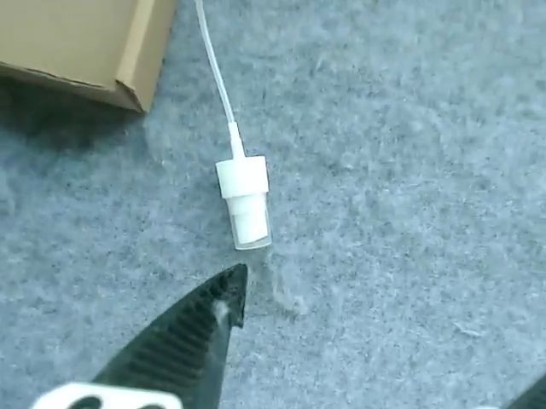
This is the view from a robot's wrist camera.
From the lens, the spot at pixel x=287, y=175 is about 19 centimeters away.
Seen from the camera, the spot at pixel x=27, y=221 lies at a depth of 18 centimeters.
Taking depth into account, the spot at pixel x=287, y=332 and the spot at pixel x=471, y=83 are 16 centimeters apart.
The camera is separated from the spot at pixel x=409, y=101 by 20 centimeters.
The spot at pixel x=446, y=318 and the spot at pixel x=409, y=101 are 11 centimeters apart.
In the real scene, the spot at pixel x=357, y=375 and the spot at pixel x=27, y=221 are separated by 17 centimeters, point to point.
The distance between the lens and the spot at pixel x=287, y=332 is 19 centimeters.
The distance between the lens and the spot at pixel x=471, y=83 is 20 centimeters.
